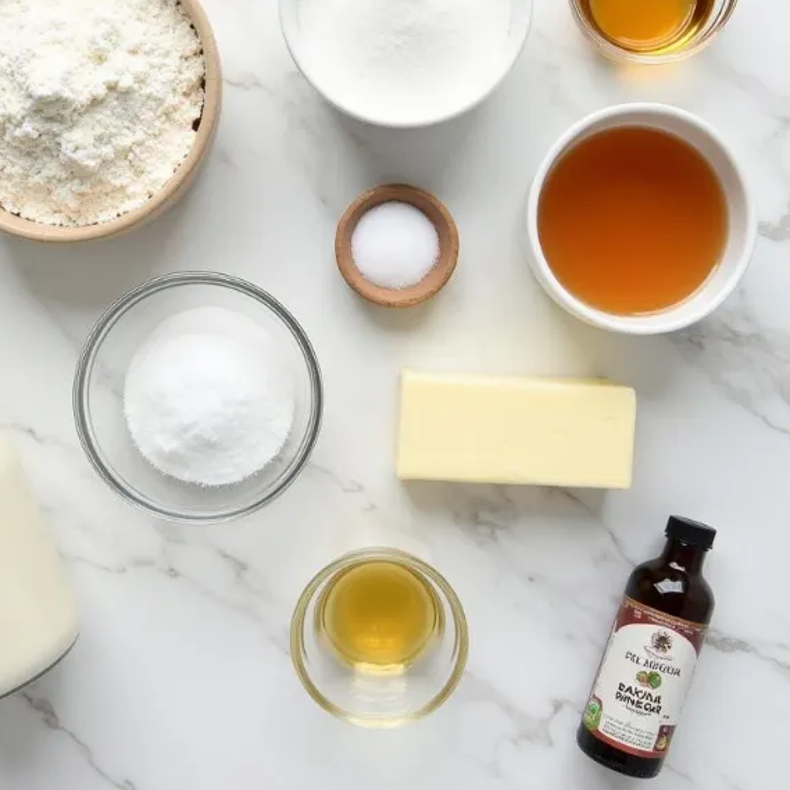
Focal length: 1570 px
Query: Estimate the camera's range to the stick of butter @ (514,429). In inches, please.
Result: 30.6
Query: Give the 3D distance separating the glass bowl of white powder @ (199,397) and the stick of butter @ (514,429). In inches, please.
Result: 6.3
Query: Where along the depth axis is the brown glass bottle @ (650,654), counting from the camera (inches)?
Result: 30.3
Query: Calculate the distance from the brown glass bottle @ (650,654) to the point at (468,229). In inches, please.
Result: 9.0
Query: Please tell me the depth of the glass bowl of white powder @ (199,397) as seen from the camera. In inches, please.
Result: 29.2
Query: How distant is the point at (474,411) from the point at (390,547) (inches)?
Result: 3.4
Query: how far away is the point at (468,229) from the camera in this shot
In inches, please.
Result: 31.6
Query: Is the point at (390,547) less than 10 in out from the lens?
Result: No.
